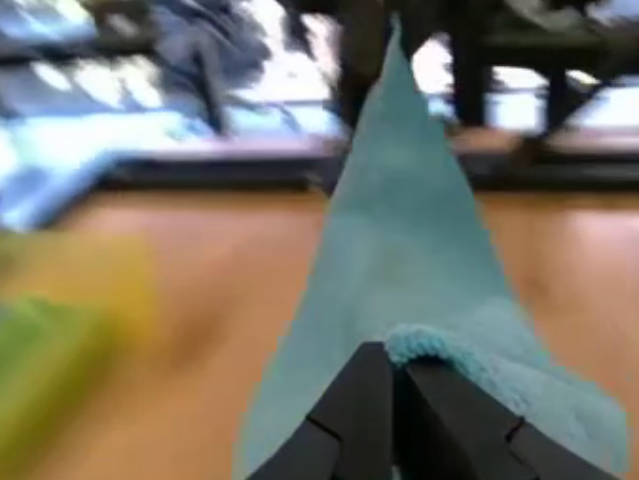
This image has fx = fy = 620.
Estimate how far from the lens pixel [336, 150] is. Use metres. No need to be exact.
0.8 metres.
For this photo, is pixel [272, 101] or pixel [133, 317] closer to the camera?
Pixel [133, 317].
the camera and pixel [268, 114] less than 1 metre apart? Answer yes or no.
No.
